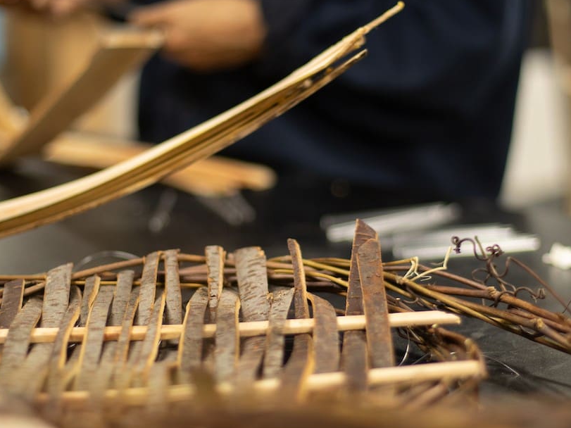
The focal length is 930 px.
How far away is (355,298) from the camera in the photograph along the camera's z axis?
0.63 m

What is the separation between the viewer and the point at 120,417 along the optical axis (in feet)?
1.53

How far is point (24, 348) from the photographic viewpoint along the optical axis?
0.56m

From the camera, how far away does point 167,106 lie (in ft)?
4.70

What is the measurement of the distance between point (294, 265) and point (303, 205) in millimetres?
445

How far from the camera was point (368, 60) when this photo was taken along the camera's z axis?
119 centimetres

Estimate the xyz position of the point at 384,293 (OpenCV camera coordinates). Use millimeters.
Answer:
(66, 53, 618)

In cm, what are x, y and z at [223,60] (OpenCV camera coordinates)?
(-8, -20, 123)

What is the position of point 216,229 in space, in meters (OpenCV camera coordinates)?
(-0.08, 0.02, 1.01)

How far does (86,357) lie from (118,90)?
3.32 m

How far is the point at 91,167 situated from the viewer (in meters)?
1.29

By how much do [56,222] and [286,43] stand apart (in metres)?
0.38

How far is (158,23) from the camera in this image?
1197 mm

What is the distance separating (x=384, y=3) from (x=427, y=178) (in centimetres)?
27

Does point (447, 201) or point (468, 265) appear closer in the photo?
point (468, 265)

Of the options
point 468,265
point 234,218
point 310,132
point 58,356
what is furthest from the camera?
point 310,132

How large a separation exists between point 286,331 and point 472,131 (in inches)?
33.0

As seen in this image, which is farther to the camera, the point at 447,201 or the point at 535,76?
the point at 535,76

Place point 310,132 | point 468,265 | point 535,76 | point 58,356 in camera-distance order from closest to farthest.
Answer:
point 58,356
point 468,265
point 310,132
point 535,76

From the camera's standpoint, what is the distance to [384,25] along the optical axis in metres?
1.21

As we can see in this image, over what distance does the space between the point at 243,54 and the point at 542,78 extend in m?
2.44

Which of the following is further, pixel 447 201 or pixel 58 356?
pixel 447 201

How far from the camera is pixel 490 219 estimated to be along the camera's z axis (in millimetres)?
1050
